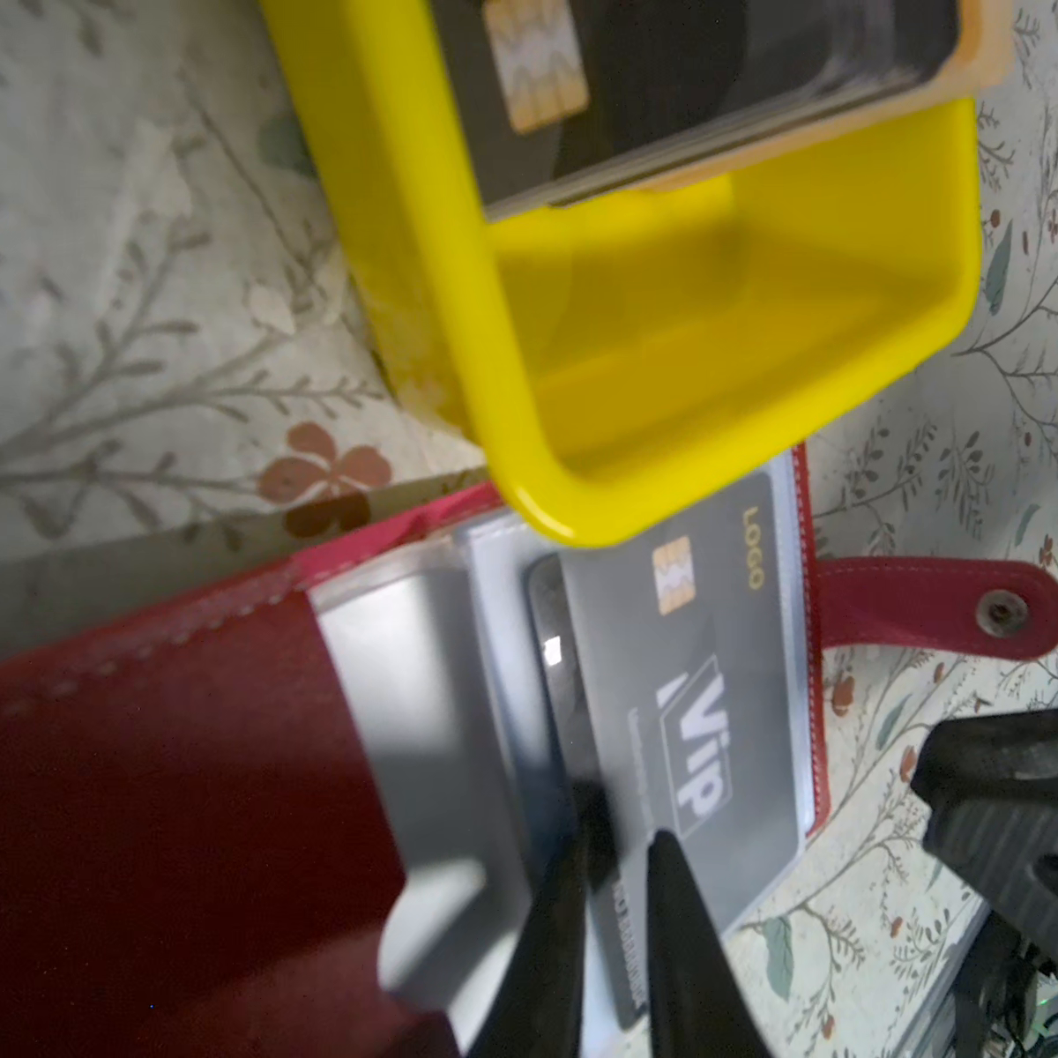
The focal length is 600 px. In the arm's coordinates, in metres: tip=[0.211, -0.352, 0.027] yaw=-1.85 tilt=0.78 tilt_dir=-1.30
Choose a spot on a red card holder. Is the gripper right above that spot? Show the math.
Red card holder: pixel (81, 857)
Going straight down, the gripper lands at: (595, 863)
Offset right in the image ≈ -0.061 m
Offset up in the image ≈ 0.025 m
Image right, in the arm's axes = (cos(yaw), sin(yaw)) = (cos(-1.85), sin(-1.85)) = (-0.276, -0.961)
Image up, in the arm's axes = (-sin(yaw), cos(yaw)) = (0.961, -0.276)
Move = offset right × image right + offset up × image up = -0.061 × (-0.276, -0.961) + 0.025 × (0.961, -0.276) = (0.041, 0.052) m
Target = tip + move = (0.211, -0.352) + (0.041, 0.052) = (0.252, -0.300) m
Length of the move = √(0.041² + 0.052²) = 0.066 m
Lined up (within 0.02 m)? 0.066 ≥ 0.02, so no
